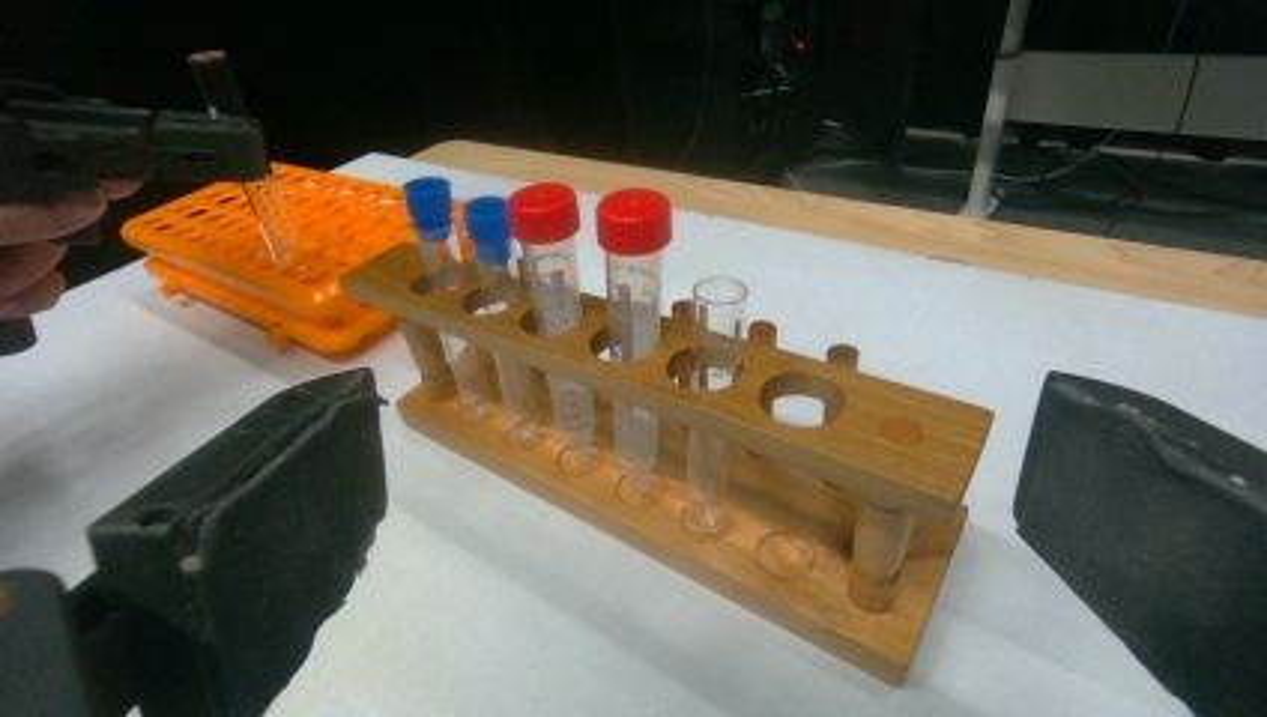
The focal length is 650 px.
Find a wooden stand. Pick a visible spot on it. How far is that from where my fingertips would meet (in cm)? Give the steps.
Where the fingertips would meet: pixel (683, 395), depth ≈ 11.2 cm
Wooden stand: pixel (829, 560), depth ≈ 21.5 cm
Ahead = object depth - fingertip depth = 21.5 - 11.2 = 10.3 cm
Right of the fingertips ≈ 5.6 cm
Down from the fingertips ≈ 6.1 cm
Distance = sqrt(ahead^2 + right^2 + down^2) = sqrt(10.3^2 + 5.6^2 + 6.1^2) = 13.2 cm
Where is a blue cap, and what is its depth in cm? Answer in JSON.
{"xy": [485, 207], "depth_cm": 21.3}
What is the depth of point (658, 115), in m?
1.587
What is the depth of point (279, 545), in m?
0.065
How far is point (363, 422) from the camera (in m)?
0.079
